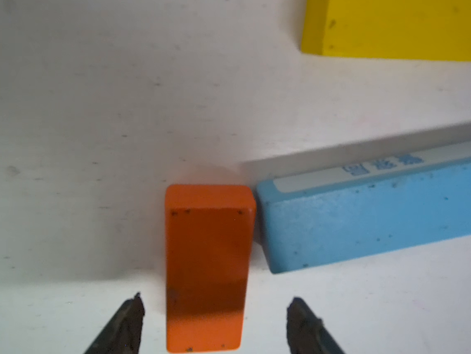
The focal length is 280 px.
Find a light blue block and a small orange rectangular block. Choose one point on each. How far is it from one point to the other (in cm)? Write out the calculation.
Light blue block: at (382, 211), depth ≈ 9.6 cm
Small orange rectangular block: at (206, 268), depth ≈ 9.4 cm
Gap across the image ≈ 6.3 cm
Depth gap = 9.6 − 9.4 = 0.2 cm
Total distance = √(gap across the image² + depth gap²) = √(6.3² + 0.2²) = 6.3 cm
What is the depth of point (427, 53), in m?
0.08
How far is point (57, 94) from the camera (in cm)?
8.6
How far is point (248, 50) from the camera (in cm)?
8.6
